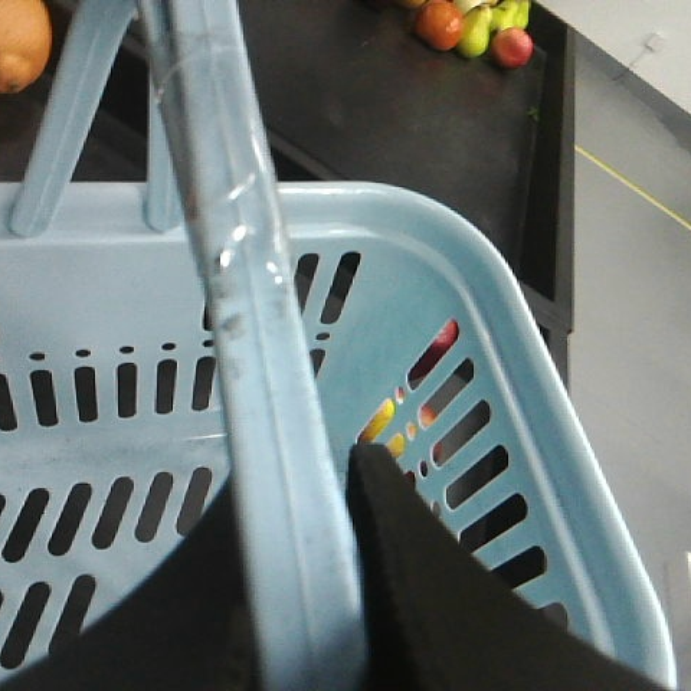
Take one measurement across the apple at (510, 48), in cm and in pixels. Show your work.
Physical size ≈ 8.1 cm
Edge pixels: (490, 48), (533, 48)
Apparent size = 533 - 490 = 43 px
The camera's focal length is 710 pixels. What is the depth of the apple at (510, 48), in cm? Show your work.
Depth = focal length * physical size / apparent size = 710 * 8.1 / 43 = 133.7 cm
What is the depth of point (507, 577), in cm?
23.9
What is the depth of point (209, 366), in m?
0.344
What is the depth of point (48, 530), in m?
0.313
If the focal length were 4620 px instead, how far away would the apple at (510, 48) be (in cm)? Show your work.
Depth = focal length * physical size / apparent size = 4620 * 8.1 / 43 = 870.3 cm
